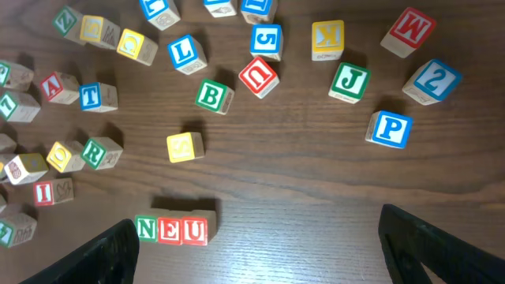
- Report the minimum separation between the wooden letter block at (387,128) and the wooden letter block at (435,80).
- Approx. 2.3 cm.
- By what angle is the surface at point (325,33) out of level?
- Approx. 2°.
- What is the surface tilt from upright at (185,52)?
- Approx. 89°.
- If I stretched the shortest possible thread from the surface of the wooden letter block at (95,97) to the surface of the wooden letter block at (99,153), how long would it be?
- Approx. 3.1 cm.
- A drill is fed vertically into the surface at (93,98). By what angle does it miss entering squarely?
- Approx. 2°.
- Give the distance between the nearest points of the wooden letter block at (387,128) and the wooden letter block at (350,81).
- Approx. 1.9 cm.
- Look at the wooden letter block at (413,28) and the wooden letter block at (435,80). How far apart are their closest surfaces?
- Approx. 1.6 cm.
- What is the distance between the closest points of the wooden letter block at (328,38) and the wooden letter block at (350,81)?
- Approx. 0.9 cm.
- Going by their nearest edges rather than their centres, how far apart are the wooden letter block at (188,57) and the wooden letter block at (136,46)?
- Approx. 3.0 cm.
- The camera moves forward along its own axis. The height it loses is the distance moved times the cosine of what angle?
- Approx. 12°.
